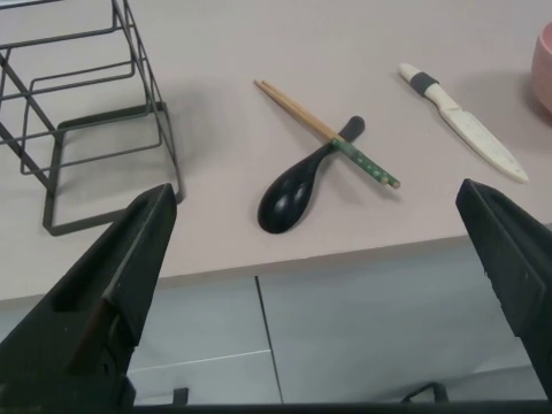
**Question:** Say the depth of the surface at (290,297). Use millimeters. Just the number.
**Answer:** 367

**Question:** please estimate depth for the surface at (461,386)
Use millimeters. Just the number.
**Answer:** 917

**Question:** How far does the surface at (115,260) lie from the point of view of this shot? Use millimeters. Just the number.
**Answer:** 93

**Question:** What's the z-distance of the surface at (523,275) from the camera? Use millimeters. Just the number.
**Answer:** 88

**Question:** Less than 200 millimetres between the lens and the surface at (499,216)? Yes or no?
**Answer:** Yes.

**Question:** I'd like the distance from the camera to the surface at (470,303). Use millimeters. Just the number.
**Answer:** 449

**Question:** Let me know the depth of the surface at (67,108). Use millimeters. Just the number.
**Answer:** 449

